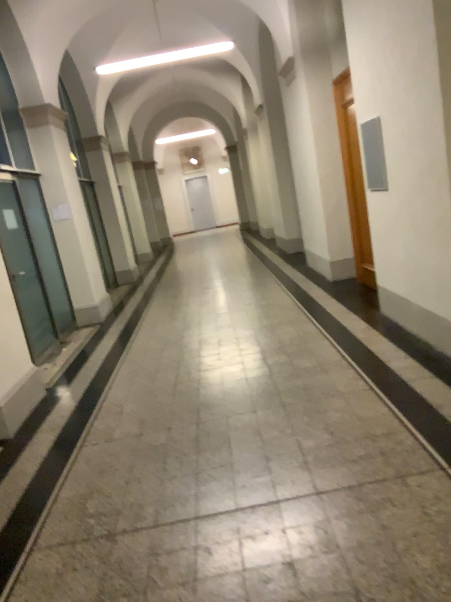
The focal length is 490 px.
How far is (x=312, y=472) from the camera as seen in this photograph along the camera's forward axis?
253 cm

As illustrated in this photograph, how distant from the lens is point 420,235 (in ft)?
11.9

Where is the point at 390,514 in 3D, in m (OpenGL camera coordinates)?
(0.72, -0.95, -2.13)

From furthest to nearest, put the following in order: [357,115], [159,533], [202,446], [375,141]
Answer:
[357,115], [375,141], [202,446], [159,533]

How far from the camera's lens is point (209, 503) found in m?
2.45

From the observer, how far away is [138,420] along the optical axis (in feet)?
11.7

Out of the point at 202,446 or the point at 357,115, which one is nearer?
the point at 202,446

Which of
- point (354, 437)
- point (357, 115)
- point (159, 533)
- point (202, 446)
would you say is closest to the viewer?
point (159, 533)

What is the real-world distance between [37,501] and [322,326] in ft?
9.85

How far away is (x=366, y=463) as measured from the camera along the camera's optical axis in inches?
99.5

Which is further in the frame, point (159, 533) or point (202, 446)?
point (202, 446)

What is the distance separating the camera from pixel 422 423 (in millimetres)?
2787

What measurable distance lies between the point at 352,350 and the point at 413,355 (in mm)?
498

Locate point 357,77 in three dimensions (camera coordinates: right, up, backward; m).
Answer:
(1.18, 1.93, -4.39)

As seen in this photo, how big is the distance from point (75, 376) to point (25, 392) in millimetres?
656

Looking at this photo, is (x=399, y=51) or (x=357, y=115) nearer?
(x=399, y=51)

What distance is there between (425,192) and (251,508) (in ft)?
7.90

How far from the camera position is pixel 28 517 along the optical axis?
265cm

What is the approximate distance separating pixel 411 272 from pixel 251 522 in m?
2.50

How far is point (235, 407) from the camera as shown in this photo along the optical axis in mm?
3480

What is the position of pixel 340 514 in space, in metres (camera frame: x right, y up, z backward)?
(0.52, -0.98, -2.18)

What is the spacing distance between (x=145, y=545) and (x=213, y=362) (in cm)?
231

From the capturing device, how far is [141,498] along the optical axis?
8.54ft
